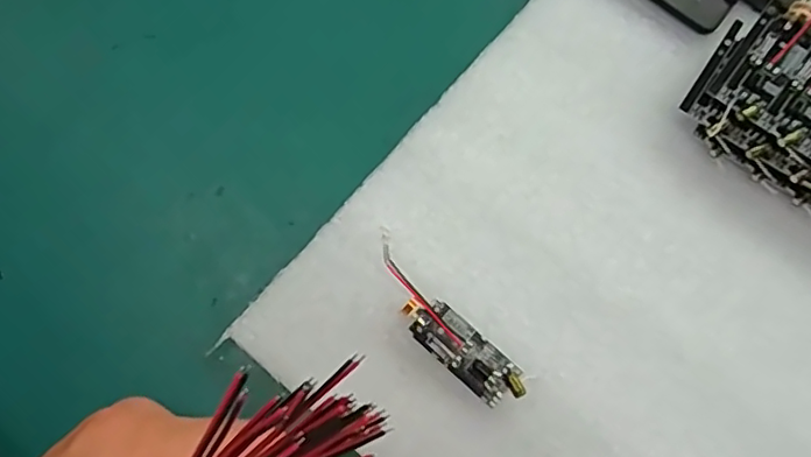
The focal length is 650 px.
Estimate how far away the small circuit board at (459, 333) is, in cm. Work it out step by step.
Edges: (382, 245), (524, 396)
True size ≈ 6.6 cm
Apparent size = √((524 - 382)² + (396 - 245)²) = 207 px
Distance from the camera = focal length × true size / apparent size = 650 × 6.6 / 207 = 20.7 cm
